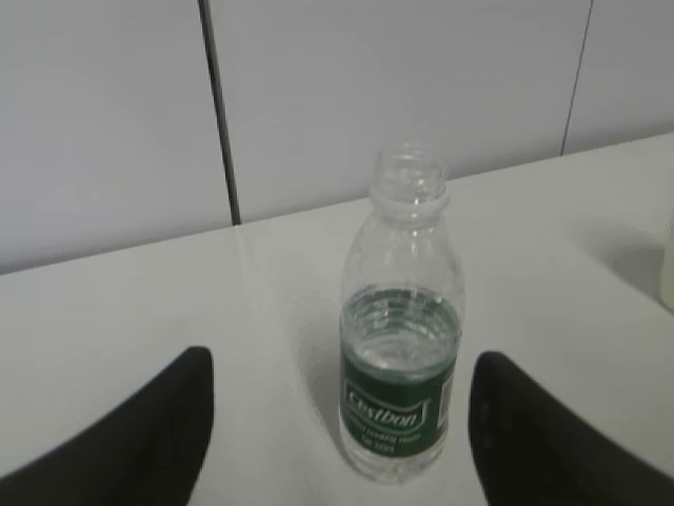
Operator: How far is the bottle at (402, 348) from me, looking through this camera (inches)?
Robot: 9.0 inches
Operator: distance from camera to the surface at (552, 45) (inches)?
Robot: 21.8 inches
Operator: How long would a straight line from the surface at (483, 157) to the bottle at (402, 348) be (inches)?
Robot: 16.5 inches
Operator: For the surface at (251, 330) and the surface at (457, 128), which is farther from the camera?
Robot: the surface at (457, 128)
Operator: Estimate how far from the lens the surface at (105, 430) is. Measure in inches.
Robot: 3.2 inches
